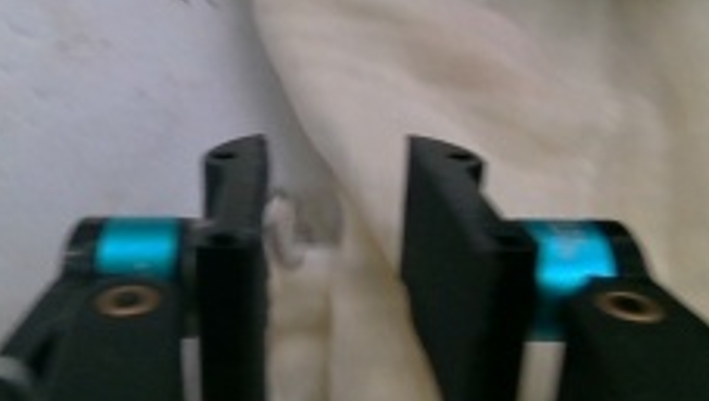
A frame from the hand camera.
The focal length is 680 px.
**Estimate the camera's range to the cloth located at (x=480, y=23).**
Roughly 8.0in from the viewpoint.

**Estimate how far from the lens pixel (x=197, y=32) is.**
Looks like 6.8in.

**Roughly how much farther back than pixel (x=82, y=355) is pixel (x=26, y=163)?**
Roughly 3.2in farther from the camera.

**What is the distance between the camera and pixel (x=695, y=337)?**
Pixel (x=695, y=337) sits about 2.8in away.

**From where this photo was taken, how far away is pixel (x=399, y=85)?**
The camera is 7.1in from pixel (x=399, y=85).

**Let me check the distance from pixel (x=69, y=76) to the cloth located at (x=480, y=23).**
I get 4.7in.

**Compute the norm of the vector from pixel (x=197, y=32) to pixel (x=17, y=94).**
1.9in

